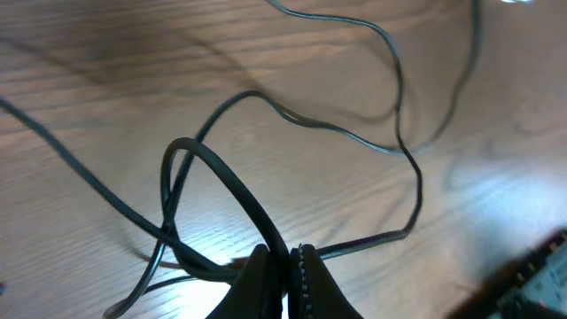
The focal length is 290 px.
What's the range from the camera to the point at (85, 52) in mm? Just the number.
242

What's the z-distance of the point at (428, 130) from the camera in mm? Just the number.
376

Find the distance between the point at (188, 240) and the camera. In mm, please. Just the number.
270

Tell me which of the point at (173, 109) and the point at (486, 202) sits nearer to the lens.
point at (173, 109)

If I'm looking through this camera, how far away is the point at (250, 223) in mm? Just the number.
291

